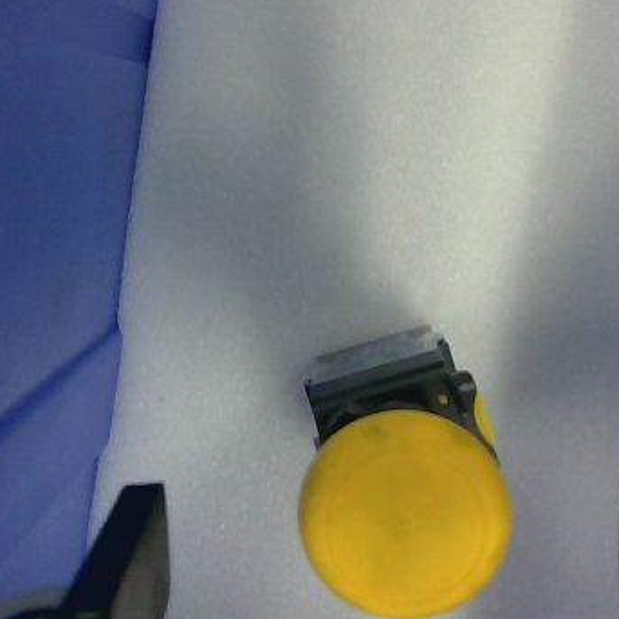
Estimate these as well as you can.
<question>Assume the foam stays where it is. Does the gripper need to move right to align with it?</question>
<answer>Yes</answer>
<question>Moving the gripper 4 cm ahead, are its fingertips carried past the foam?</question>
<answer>No</answer>
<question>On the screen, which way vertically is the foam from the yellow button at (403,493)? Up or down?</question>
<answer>Up</answer>
